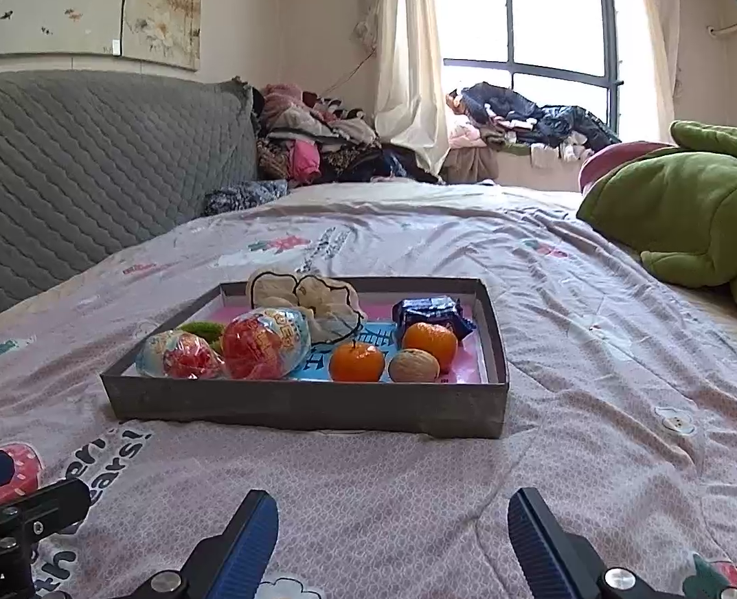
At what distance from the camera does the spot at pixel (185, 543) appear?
Approx. 16.3 cm.
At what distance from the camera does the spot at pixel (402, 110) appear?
Approx. 242.1 cm.
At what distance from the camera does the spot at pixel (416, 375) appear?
Approx. 27.0 cm.
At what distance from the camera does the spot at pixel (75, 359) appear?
Approx. 36.9 cm.
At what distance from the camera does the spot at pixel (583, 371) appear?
Approx. 30.0 cm.
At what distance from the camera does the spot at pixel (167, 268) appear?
Approx. 67.2 cm.
